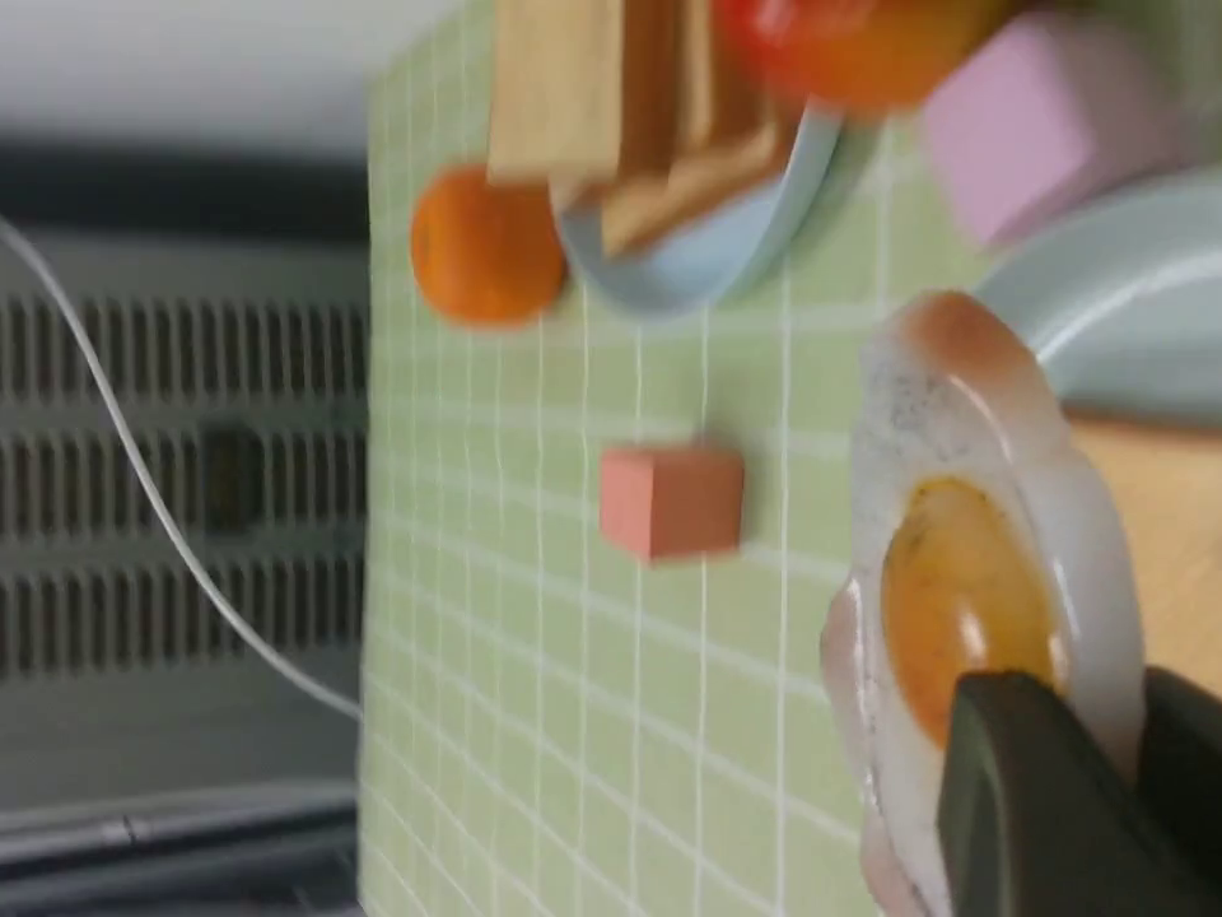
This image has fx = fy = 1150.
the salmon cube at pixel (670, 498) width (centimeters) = 5.0
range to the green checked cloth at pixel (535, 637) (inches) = 21.4
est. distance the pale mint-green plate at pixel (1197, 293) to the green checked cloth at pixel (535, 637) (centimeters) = 36.4
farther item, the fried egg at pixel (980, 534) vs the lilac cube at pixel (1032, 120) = lilac cube
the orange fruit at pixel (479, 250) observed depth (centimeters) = 47.4
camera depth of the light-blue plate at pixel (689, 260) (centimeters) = 39.9
